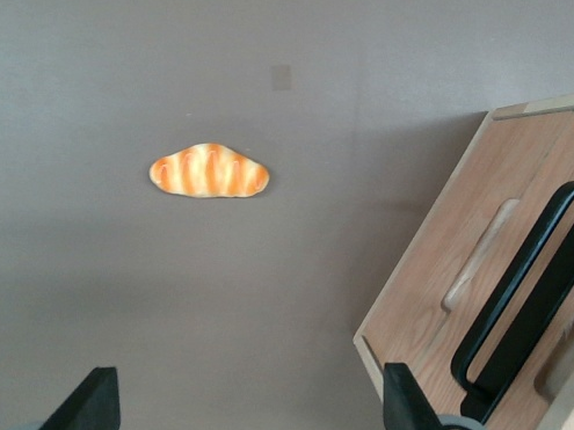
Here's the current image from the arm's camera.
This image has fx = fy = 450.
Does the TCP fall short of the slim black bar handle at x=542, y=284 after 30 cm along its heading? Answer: Nope
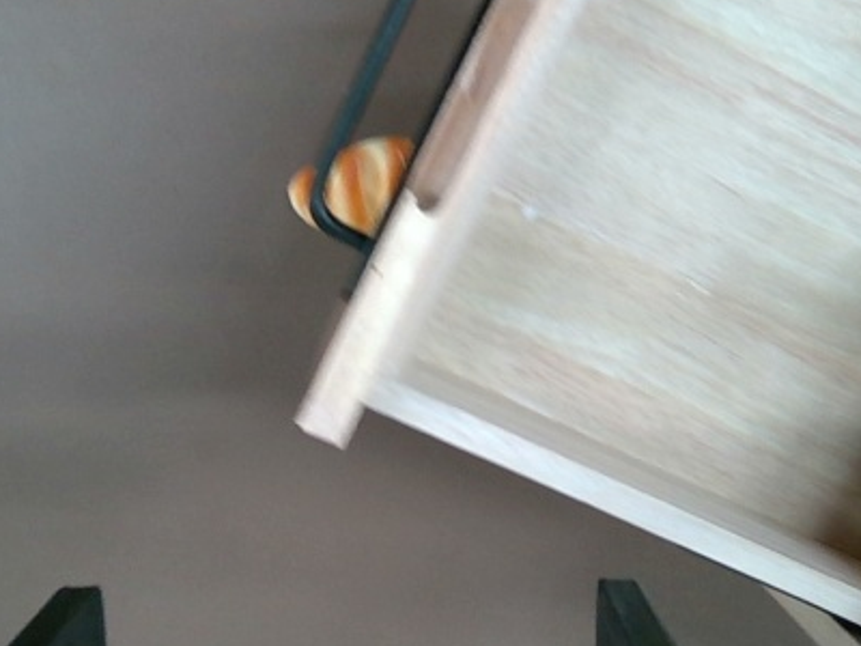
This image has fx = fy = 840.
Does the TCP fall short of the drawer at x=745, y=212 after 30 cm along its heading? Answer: Nope
